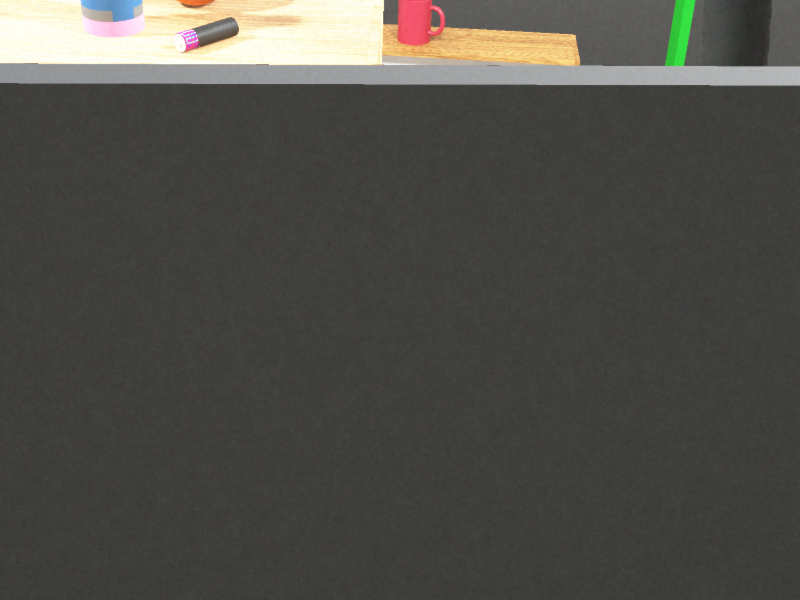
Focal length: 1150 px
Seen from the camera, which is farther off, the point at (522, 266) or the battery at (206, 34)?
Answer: The battery at (206, 34), I'd say.
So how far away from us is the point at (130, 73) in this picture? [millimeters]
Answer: 435 millimetres or so.
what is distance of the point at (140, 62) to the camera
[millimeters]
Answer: Somewhere near 1038 millimetres.
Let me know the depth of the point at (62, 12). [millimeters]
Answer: 1142 millimetres.
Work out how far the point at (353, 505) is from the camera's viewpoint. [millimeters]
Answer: It's 548 millimetres away.
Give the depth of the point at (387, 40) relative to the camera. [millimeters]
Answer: I'd say 2510 millimetres.
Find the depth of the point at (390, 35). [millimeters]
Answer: I'd estimate 2538 millimetres.
